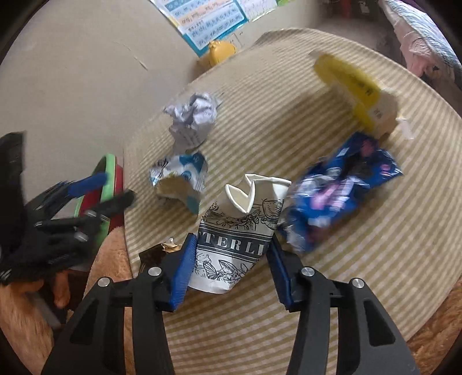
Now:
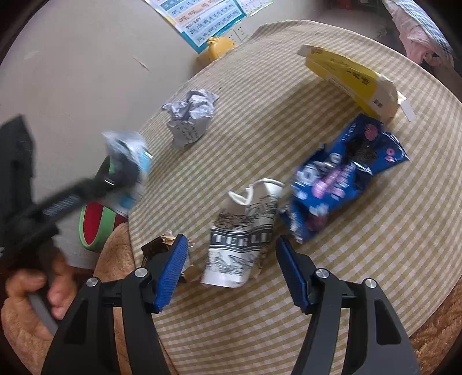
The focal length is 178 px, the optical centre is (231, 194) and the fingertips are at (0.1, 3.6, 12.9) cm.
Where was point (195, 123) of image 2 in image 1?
[198, 128]
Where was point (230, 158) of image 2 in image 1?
[234, 166]
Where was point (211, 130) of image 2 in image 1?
[213, 136]
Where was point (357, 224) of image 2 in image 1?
[360, 234]
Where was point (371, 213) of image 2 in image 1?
[373, 224]
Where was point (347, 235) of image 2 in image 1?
[350, 245]
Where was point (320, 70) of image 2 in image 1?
[328, 78]
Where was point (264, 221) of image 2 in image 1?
[265, 229]
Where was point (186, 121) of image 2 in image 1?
[189, 125]
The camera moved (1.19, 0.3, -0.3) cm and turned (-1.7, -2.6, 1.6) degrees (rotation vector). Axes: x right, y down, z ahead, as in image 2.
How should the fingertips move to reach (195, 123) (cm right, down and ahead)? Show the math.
Match in image 1: (198, 128)
Lens distortion: small
Without the rotation = (198, 128) rotated by (1.7, 2.6, -1.6) degrees = (204, 123)
Parallax in x = 204 - 195 = 9 px, too small to triangulate
Estimated depth: about 20.5 cm
Right of the camera: about -4.5 cm
Down from the camera: about -8.9 cm
From the fingertips = (right, down, depth) - fingertips = (-4.5, -8.9, 20.5) - (0.1, 3.6, 12.9) = (-4.6, -12.5, 7.6) cm
Between the fingers? no
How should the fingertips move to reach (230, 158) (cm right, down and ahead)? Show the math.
Match in image 1: (234, 166)
Lens distortion: small
Without the rotation = (234, 166) rotated by (1.7, 2.6, -1.6) degrees = (241, 160)
Parallax in x = 241 - 230 = 11 px
Pixels from centre = 241 - 231 = 10 px
Depth = (focal length * move right - pixels from centre * move ahead) / parallax = (178 * 1.19 - 10 * (-0.3)) / 11 = (211.82 - (-3)) / 11 = 214.82 / 11 = 19.5 cm
Right of the camera = (x - centre x) * depth / focal length = (230 - 231) * 19.5 / 178 = -0.1 cm
Down from the camera = (y - centre y) * depth / focal length = (158 - 194) * 19.5 / 178 = -3.9 cm
From the fingertips = (right, down, depth) - fingertips = (-0.1, -3.9, 19.5) - (0.1, 3.6, 12.9) = (-0.2, -7.5, 6.6) cm
Between the fingers? no
